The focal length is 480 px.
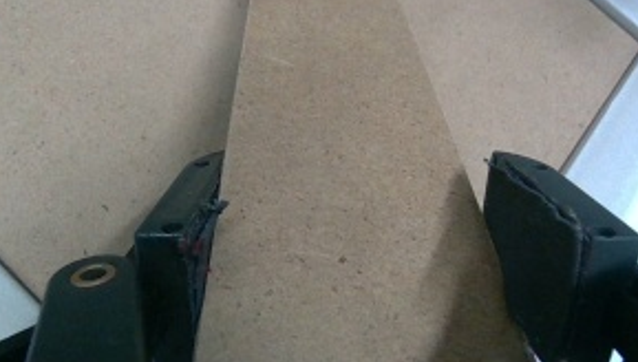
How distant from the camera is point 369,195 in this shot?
97mm

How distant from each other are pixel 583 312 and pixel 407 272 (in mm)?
28

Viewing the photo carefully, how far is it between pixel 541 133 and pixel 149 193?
14.2cm

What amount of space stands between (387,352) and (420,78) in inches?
3.75

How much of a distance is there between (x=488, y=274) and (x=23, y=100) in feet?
0.494

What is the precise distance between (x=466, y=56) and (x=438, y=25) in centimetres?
1.8

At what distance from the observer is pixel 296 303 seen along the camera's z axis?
0.076 metres

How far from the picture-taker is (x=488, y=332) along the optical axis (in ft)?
0.261

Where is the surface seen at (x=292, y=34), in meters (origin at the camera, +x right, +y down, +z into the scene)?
(-0.008, -0.046, 0.150)

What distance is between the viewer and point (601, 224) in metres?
0.073

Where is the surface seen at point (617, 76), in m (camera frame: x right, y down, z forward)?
(0.125, -0.044, 0.199)

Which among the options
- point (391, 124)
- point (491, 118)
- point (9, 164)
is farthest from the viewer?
point (491, 118)

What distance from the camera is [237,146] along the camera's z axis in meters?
0.098

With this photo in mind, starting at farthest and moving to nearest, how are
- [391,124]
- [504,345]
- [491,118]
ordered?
1. [491,118]
2. [391,124]
3. [504,345]

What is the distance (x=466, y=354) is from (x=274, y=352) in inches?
1.21

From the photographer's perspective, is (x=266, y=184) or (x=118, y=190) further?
(x=118, y=190)

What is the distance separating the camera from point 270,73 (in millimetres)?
126

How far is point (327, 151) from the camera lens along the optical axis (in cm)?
10.3

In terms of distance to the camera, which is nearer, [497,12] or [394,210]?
[394,210]

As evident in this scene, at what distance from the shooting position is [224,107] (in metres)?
0.165

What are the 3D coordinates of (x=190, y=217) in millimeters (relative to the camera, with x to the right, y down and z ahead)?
(-20, 6, 76)

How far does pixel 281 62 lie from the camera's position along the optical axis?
0.133 m

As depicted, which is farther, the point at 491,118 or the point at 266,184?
the point at 491,118
